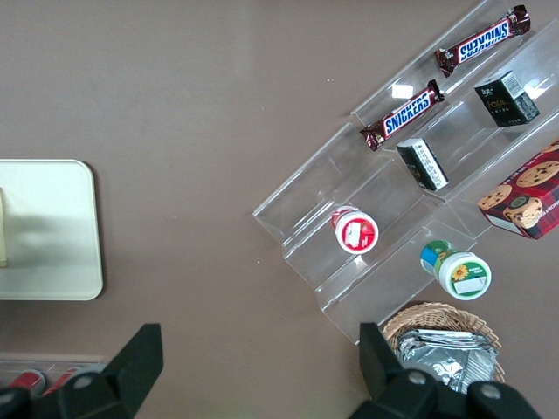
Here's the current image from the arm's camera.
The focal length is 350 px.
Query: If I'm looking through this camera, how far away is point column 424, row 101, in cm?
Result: Around 50.4 cm
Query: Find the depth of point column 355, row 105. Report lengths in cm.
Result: Around 58.4 cm
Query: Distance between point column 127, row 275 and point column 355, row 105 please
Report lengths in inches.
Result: Around 20.1 in
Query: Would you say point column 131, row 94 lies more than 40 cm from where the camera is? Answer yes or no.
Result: Yes
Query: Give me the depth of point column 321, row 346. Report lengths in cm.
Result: Around 66.1 cm
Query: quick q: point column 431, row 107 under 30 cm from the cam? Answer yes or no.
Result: No
